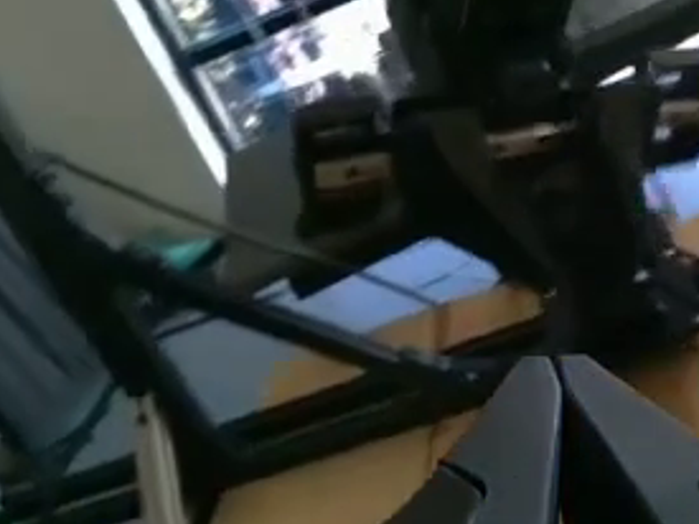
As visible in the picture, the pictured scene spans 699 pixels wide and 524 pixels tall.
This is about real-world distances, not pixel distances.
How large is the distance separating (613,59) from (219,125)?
2.98 metres

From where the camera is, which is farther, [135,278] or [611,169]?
[135,278]

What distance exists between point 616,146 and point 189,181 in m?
3.50

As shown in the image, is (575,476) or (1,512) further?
(1,512)

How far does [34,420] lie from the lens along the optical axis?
284.2 cm

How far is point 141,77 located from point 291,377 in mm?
2962

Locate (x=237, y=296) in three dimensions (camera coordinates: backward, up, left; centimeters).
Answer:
(-63.3, -2.5, 7.9)

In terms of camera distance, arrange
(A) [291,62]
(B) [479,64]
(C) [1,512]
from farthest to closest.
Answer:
1. (A) [291,62]
2. (C) [1,512]
3. (B) [479,64]

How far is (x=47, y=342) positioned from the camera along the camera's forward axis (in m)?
2.99

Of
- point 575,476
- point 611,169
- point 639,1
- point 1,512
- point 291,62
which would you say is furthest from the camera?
point 291,62

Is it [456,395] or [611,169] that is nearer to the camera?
[611,169]

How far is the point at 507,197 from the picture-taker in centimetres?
29.3

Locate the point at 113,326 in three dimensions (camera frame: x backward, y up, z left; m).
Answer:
(-0.644, -0.047, 0.170)

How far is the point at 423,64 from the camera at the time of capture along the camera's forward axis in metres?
0.35

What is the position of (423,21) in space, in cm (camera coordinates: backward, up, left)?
(-35.7, 10.5, -3.3)

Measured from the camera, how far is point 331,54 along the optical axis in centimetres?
352.7

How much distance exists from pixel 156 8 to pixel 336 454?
3.20m

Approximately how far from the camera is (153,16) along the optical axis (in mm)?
3544

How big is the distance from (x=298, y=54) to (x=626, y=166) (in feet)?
11.07

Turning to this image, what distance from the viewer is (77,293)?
0.63 m

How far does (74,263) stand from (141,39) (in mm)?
3049

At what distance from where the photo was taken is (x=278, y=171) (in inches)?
47.81

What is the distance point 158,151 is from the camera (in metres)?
3.65
